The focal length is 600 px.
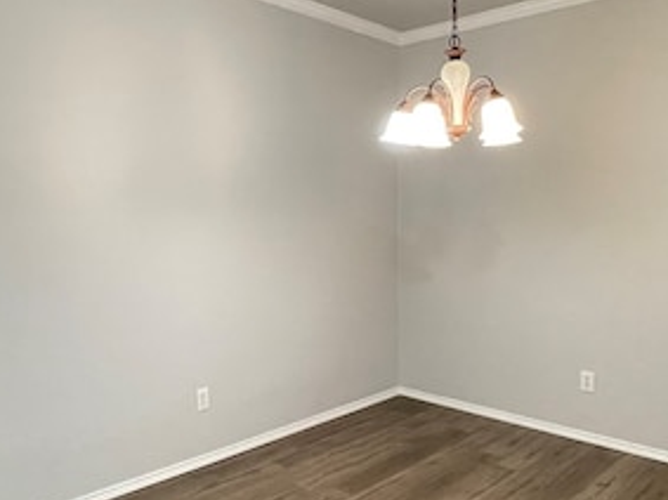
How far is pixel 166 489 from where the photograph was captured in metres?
3.09

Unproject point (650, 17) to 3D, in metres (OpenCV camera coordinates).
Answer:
(1.75, -1.31, 3.50)

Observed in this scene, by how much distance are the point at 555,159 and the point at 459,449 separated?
1896 millimetres

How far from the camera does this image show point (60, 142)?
2695 millimetres

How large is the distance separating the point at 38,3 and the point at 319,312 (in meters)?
2.46

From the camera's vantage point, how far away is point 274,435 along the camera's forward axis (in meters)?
3.81

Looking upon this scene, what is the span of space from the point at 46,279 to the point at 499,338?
2911 millimetres

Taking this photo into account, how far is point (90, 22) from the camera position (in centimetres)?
279

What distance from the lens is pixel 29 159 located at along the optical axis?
260 centimetres

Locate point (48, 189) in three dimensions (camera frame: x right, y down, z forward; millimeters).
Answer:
(-1326, -275, 2667)

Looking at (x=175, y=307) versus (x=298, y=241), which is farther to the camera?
(x=298, y=241)

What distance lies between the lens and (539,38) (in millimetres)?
3907

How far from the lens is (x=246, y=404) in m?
3.64

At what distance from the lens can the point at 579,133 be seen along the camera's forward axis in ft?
12.4

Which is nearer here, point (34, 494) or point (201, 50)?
point (34, 494)

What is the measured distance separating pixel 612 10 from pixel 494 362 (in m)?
2.31

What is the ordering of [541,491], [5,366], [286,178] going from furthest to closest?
[286,178] → [541,491] → [5,366]

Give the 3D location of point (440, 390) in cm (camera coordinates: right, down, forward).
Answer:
(76, 105, 454)

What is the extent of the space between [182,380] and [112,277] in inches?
28.9

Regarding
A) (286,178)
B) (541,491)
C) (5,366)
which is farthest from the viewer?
(286,178)

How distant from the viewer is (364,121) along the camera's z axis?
436 cm

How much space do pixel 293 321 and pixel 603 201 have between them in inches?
79.9

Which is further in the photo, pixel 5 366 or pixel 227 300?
pixel 227 300
